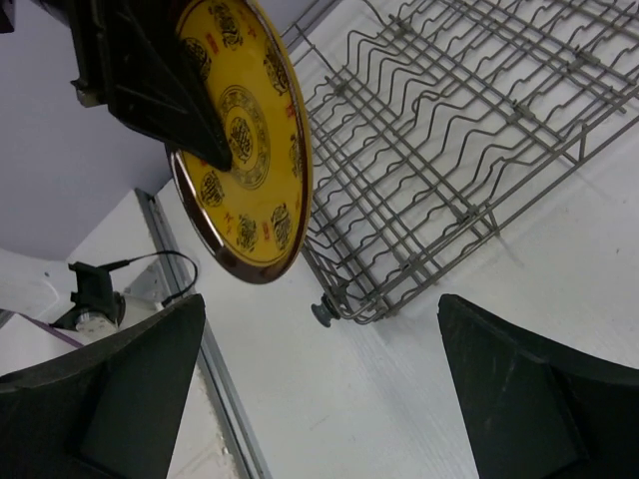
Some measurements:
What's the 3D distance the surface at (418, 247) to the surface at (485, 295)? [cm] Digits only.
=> 9.1
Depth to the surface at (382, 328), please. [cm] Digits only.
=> 44.9
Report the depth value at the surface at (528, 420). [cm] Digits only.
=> 8.5
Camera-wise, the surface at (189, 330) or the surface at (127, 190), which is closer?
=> surface at (189, 330)
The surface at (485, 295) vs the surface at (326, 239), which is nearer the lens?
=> surface at (485, 295)
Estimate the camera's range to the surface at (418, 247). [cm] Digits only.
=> 45.5
